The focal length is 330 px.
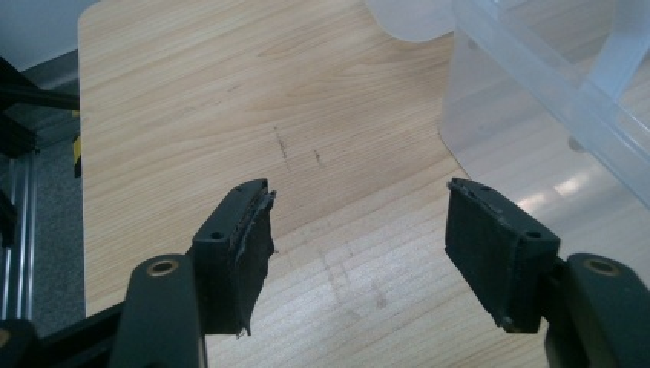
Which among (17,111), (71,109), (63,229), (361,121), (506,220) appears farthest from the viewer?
(17,111)

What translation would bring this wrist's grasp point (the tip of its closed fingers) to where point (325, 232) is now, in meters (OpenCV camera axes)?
(-0.009, 0.022, 0.090)

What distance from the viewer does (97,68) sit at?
1.025ft

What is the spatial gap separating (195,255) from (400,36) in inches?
9.85

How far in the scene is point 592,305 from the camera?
56 mm

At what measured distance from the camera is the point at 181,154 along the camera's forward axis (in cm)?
25.0

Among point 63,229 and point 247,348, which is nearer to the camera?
point 247,348

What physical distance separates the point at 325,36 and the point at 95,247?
23.7 centimetres

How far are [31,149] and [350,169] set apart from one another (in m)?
1.40

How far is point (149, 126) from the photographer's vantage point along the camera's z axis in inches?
10.55

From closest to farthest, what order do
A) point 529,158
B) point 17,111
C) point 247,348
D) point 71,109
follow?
point 529,158 → point 247,348 → point 71,109 → point 17,111

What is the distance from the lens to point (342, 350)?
0.17 m

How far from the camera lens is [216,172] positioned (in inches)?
9.33

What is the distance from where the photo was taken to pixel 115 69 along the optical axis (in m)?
0.31

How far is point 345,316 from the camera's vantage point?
179mm

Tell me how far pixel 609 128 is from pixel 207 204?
0.21 m

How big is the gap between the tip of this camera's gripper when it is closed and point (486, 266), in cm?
4.5

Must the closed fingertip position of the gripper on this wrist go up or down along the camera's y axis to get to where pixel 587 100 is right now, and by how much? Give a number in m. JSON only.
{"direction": "up", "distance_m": 0.033}

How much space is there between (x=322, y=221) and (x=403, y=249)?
51mm

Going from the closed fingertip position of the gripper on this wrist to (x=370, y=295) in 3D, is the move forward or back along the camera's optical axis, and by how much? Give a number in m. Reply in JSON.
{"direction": "forward", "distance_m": 0.069}

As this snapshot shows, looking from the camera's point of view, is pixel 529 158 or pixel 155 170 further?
pixel 155 170

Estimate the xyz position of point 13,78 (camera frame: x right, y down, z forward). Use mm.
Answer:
(-963, -322, 1020)

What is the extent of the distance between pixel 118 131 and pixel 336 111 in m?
0.18

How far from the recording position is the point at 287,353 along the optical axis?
17.6cm

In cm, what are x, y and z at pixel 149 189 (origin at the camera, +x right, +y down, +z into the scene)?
(-12.7, 0.4, 23.9)

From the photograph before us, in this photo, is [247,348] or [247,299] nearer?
[247,299]

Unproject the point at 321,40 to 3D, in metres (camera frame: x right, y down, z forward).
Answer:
(-0.004, -0.121, 0.281)
